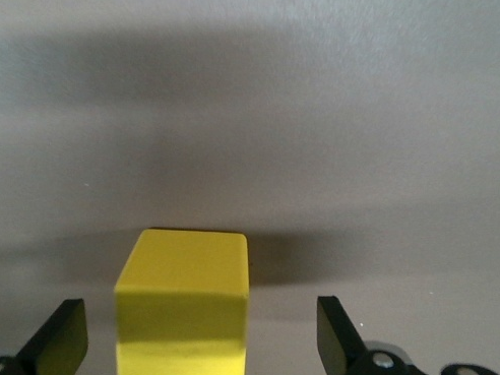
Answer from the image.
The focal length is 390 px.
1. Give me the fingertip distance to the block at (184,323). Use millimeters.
It's 16 millimeters.
